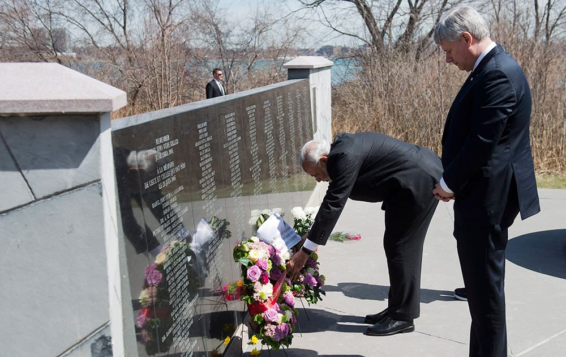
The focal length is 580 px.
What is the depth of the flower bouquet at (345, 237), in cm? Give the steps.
Opposite edges: (330, 235), (360, 239)
Real span ≈ 34.8 cm
Span in the image = √((360 - 330)² + (239 - 235)²) = 30 px
Distance from the camera = focal length × real span / span in the image = 580 × 34.8 / 30 = 672.8 cm
